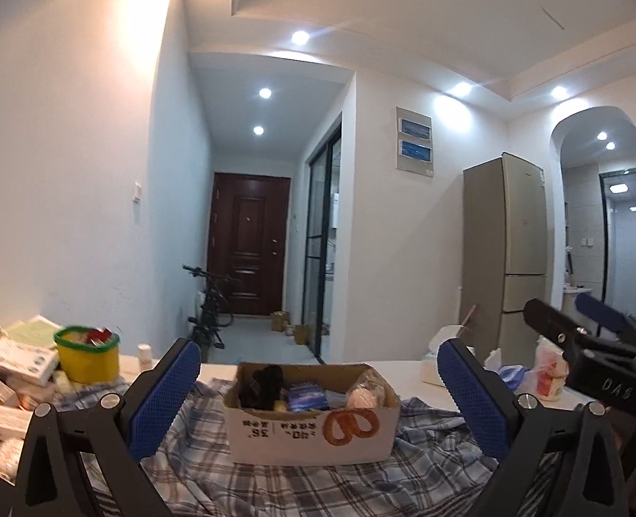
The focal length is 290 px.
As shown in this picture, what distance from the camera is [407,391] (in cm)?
53.3

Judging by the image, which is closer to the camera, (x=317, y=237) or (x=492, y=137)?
(x=492, y=137)

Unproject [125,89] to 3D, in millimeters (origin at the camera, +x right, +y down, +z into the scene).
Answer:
(-812, -708, 839)

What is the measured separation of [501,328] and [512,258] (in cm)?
46.2

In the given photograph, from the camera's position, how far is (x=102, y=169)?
839mm

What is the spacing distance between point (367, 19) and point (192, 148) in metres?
1.908

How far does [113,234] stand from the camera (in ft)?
3.335

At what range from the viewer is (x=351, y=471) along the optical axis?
11.19 inches

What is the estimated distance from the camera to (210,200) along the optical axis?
4.046 metres

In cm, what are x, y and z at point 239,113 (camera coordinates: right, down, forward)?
(-83.8, -153.8, 267.4)

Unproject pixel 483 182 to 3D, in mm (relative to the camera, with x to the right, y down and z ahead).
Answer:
(1203, -551, 1776)

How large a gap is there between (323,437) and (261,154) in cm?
416.7

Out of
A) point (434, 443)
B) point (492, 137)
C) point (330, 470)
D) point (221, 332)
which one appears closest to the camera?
point (330, 470)

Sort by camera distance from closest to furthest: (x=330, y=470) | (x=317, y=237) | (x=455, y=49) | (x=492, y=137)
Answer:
(x=330, y=470) < (x=455, y=49) < (x=492, y=137) < (x=317, y=237)

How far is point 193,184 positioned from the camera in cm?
265.9

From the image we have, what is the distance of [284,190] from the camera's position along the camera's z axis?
170.57 inches

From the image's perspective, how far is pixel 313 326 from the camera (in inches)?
116.45

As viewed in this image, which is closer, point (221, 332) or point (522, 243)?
point (522, 243)

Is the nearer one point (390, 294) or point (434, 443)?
point (434, 443)

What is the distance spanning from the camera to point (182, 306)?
2534 mm

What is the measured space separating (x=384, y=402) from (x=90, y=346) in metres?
0.492

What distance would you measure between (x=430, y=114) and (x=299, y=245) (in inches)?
90.57

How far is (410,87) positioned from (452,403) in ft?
7.340
